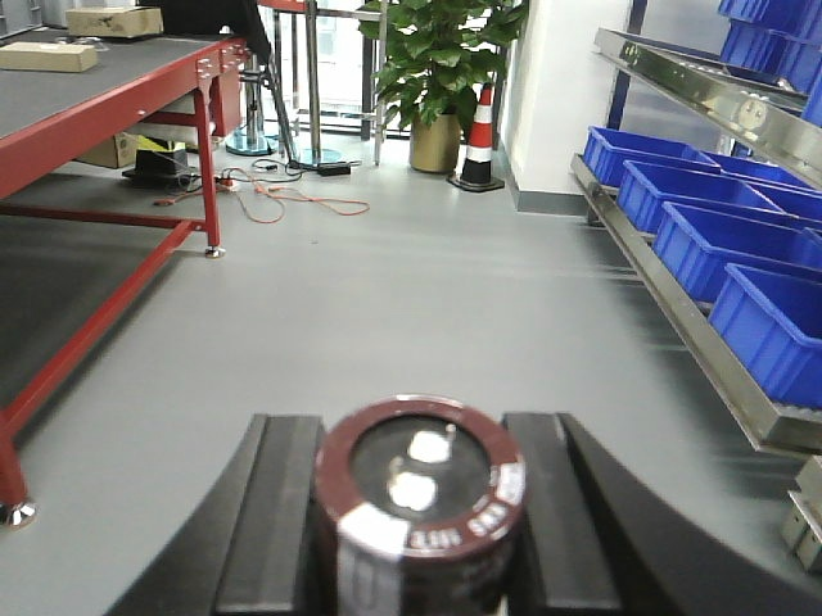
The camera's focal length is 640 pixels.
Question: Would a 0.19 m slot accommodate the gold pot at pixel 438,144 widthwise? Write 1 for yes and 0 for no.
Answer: 0

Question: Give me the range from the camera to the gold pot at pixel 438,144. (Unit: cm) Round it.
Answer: About 335 cm

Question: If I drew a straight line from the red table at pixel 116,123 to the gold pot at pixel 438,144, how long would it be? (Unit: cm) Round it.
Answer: About 195 cm

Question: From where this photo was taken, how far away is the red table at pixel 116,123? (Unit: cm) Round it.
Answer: About 165 cm

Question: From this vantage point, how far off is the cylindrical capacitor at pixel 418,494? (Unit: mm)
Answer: About 90 mm

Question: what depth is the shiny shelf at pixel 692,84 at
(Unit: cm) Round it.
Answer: About 179 cm

